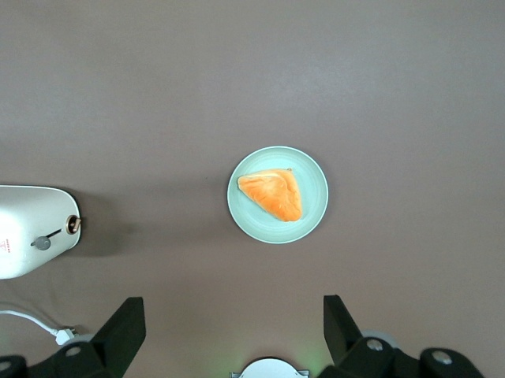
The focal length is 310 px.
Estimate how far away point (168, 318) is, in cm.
69.2
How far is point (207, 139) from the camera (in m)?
0.610
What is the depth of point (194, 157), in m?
0.617
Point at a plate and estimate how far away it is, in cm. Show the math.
Location: (260, 224)
Endpoints: (227, 194), (327, 194)
Size in the image = 327 - 227 = 100 px
True size ≈ 20.2 cm
Depth = focal length * true size / size in the image = 310 * 20.2 / 100 = 62.6 cm
